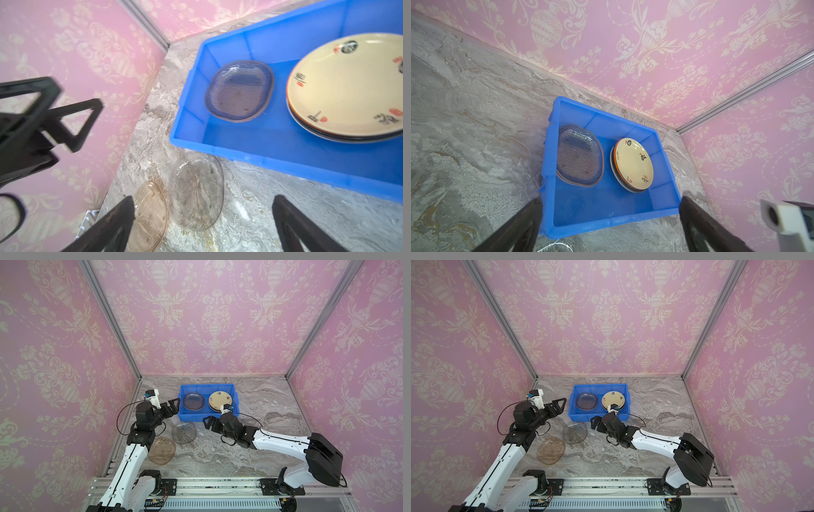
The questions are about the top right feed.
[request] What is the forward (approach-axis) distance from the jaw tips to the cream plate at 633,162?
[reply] Roughly 11.4 inches.
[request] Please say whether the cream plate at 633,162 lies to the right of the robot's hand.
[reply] Yes.
